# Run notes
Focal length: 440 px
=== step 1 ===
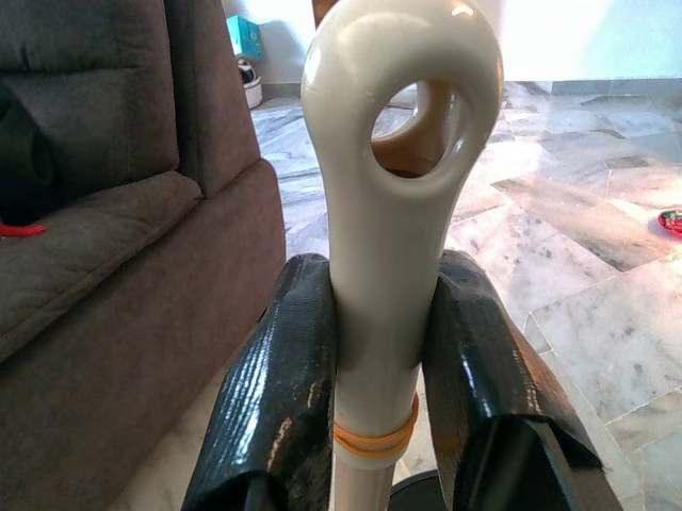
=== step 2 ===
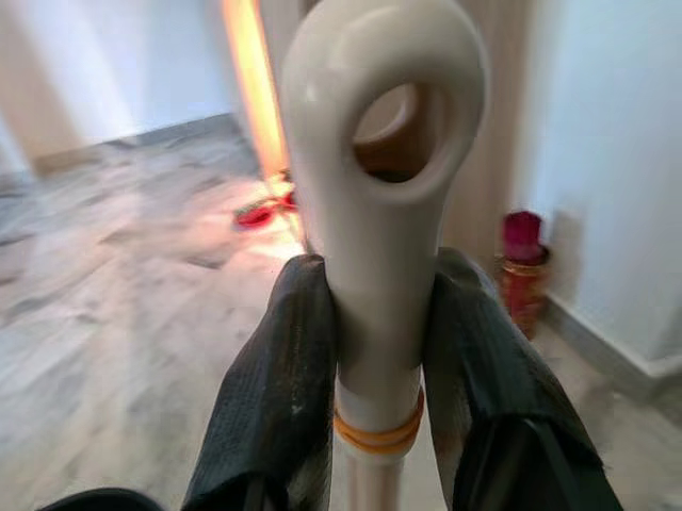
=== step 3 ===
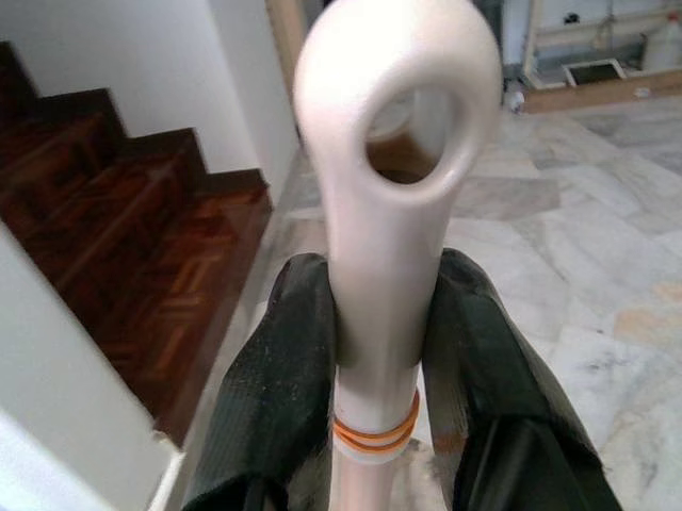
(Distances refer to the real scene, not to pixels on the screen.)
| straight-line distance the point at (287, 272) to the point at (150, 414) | 822 mm. |
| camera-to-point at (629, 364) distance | 913 mm. |
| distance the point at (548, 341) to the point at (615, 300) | 219 mm. |
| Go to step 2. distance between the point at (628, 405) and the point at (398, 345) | 992 mm. |
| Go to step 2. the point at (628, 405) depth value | 861 mm. |
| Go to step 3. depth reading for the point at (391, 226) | 66 mm. |
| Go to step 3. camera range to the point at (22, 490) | 650 mm. |
